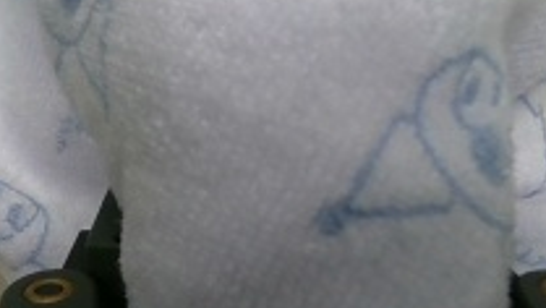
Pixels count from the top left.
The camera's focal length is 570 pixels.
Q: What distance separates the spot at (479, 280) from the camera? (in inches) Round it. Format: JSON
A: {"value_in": 3}
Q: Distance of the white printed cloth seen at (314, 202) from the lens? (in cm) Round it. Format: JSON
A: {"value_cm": 6}
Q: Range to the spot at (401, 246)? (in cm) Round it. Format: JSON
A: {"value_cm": 6}
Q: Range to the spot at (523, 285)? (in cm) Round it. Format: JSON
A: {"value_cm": 8}
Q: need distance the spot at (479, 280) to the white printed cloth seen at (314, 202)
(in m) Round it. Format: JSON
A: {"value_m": 0.02}
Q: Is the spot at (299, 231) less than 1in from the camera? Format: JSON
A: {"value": false}
